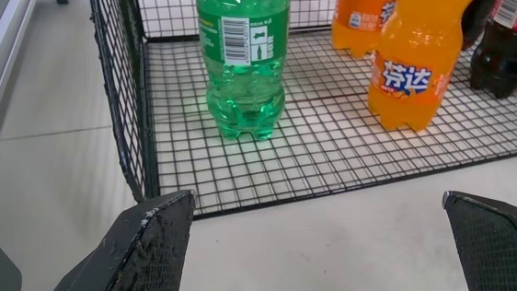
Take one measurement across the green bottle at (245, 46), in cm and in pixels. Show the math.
True span ≈ 5.8 cm
Edge pixels: (201, 46), (285, 46)
Apparent span = 285 - 201 = 84 px
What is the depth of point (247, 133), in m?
0.304
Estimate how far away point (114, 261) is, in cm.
6.2
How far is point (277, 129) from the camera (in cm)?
31.0
